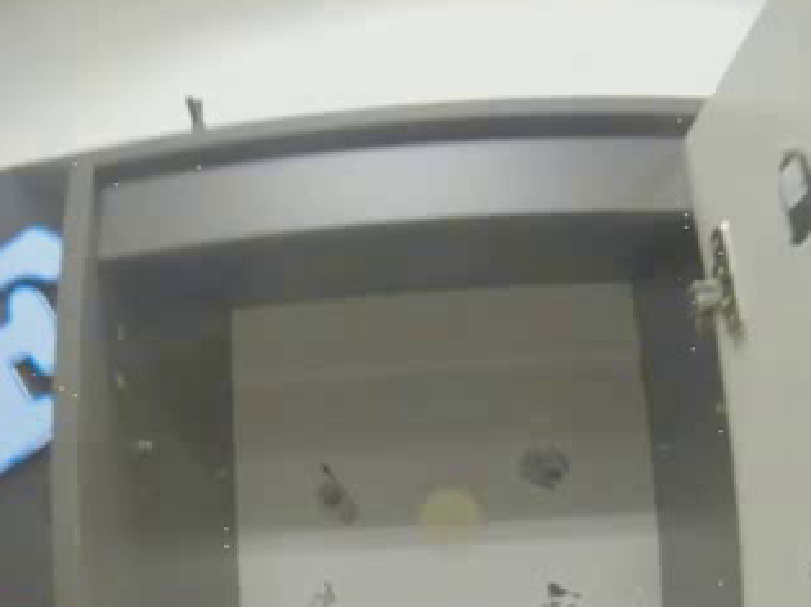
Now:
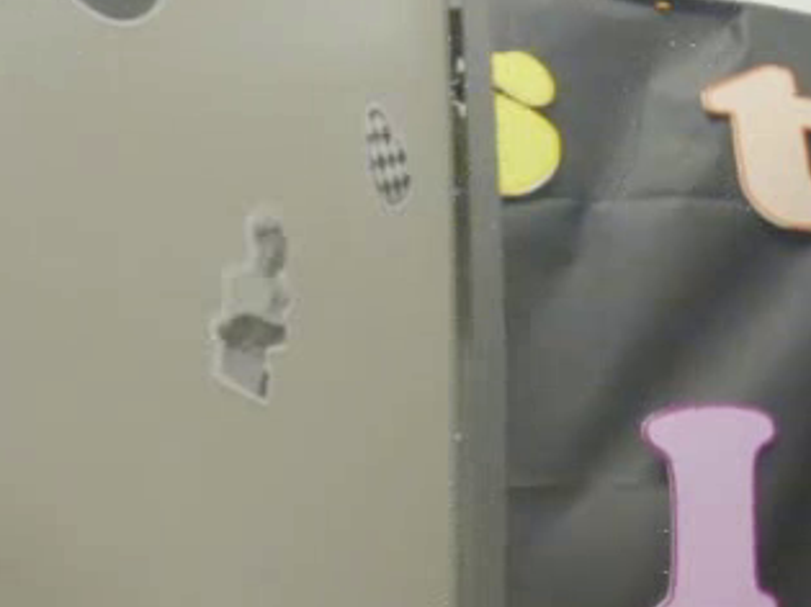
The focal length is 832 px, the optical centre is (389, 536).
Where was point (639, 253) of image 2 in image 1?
hidden
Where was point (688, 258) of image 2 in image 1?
out of view
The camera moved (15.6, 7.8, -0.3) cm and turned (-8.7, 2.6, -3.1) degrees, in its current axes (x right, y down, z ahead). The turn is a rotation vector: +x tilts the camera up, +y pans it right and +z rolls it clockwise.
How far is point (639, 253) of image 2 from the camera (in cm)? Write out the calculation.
In image 1: hidden, so can't triangulate
Depth by eye ≈ 89.1 cm
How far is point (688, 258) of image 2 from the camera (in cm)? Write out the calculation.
In image 1: out of view, so can't triangulate
Depth by eye ≈ 88.4 cm
